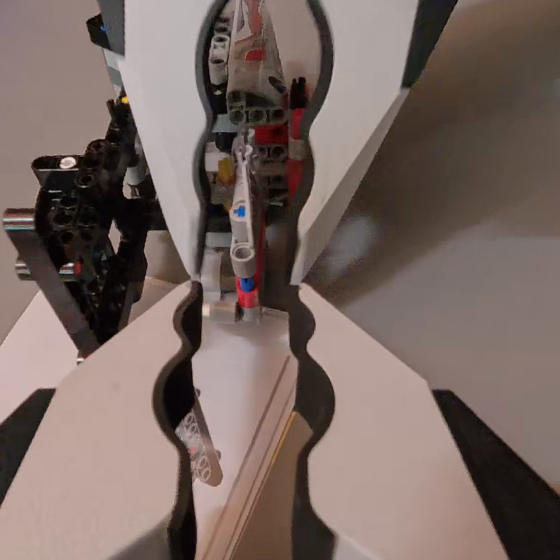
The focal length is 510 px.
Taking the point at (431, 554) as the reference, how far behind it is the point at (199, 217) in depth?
About 87 mm.
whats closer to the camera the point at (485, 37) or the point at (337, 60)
Closer: the point at (337, 60)
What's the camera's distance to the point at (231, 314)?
Roughly 175 mm.
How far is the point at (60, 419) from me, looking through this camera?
Maybe 84 mm.
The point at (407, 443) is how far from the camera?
I'd say 83 mm.
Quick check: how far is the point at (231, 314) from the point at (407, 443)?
I get 100 mm.
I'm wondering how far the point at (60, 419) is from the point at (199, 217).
~80 mm
